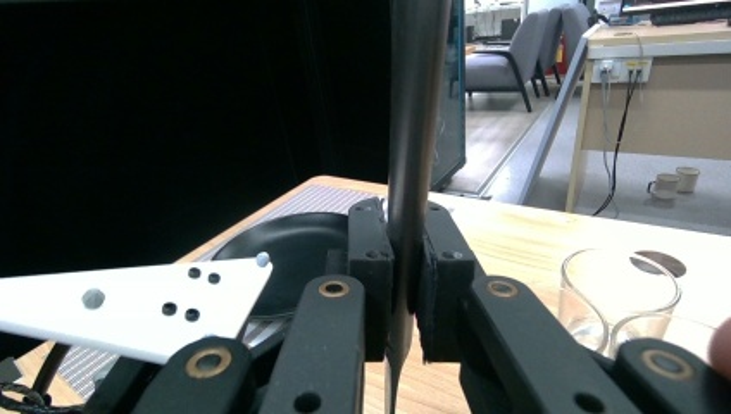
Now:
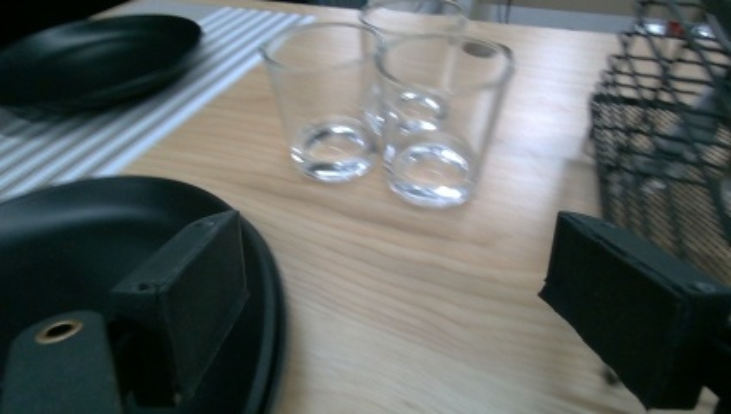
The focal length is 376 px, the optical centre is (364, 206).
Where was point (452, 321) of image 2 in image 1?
out of view
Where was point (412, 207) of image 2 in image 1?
out of view
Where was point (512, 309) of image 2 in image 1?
out of view
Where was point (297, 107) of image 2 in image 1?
hidden
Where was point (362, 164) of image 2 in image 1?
out of view
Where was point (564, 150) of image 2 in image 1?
out of view
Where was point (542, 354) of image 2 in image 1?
out of view
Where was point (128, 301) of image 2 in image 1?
on the gripper
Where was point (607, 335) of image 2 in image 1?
on the gripper
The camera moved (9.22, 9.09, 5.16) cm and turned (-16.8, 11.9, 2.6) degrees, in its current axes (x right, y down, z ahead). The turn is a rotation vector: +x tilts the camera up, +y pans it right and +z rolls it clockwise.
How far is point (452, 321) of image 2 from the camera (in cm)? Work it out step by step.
Match in image 1: out of view, so can't triangulate
Depth by eye ≈ 18.6 cm
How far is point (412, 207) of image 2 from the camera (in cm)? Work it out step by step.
Match in image 1: out of view, so can't triangulate
Depth by eye ≈ 24.2 cm
